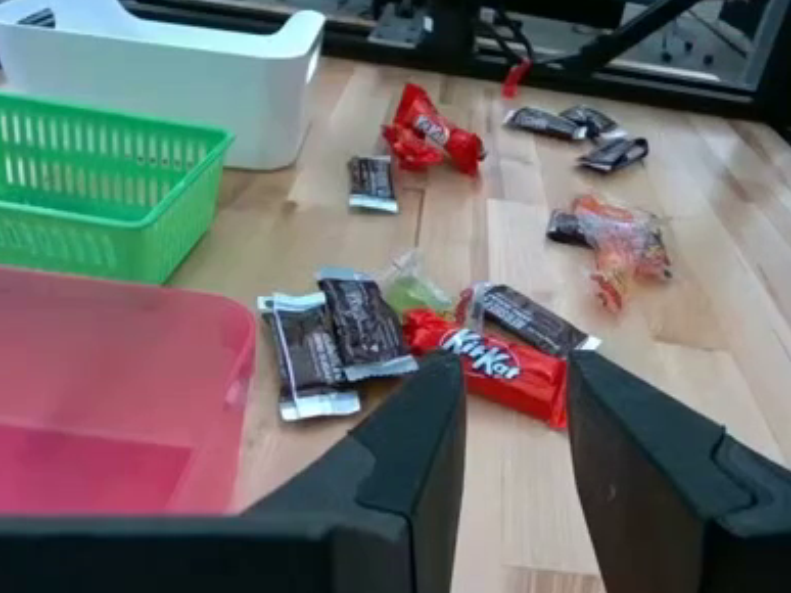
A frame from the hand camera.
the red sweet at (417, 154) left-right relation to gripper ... Left
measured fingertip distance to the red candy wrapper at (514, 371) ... 189 millimeters
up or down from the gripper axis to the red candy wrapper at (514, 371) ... Down
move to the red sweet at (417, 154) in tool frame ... Left 40 millimeters, down 36 millimeters and forward 381 millimeters
